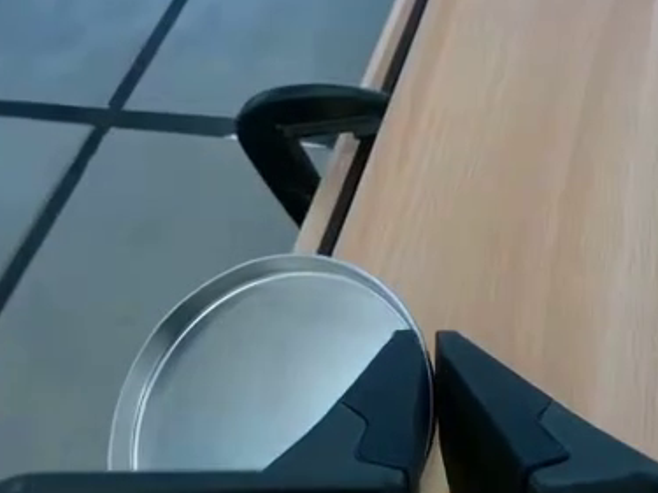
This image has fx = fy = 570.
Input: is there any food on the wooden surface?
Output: no, none in view
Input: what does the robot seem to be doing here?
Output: it seems to be holding a round metal lid or pan by its rim near the edge of a wooden surface.
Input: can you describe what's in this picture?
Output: a dark gripper is at the bottom of the view, with a round, shallow silver metal piece that looks like a lid or pan at its jaws. to the right is a light wood surface with a black loop-shaped piece at its edge. on the left is a grey tiled surface with dark lines between the tiles.
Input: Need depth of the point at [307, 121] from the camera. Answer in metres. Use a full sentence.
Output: Relative to the camera, the point at [307, 121] sits at a depth of 0.298 meters.
